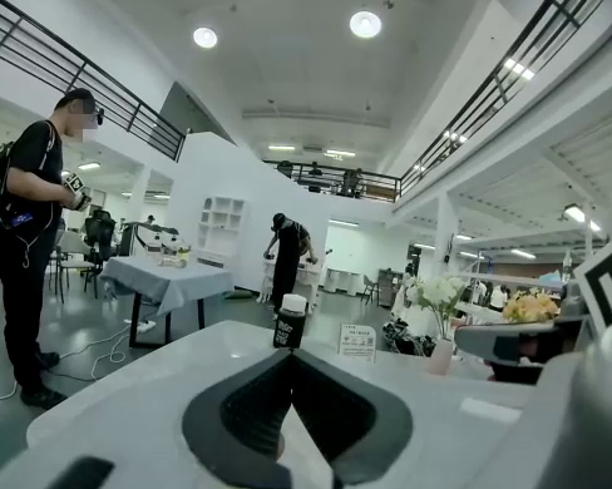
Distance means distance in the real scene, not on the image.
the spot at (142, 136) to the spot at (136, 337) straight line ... 4.20 m
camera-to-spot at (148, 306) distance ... 1.83 m
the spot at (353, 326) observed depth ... 0.50 m
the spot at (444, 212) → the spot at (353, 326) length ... 3.05 m
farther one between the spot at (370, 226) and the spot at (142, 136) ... The spot at (370, 226)
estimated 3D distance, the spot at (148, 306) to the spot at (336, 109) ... 6.84 m
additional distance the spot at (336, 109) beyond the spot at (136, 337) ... 4.28 m
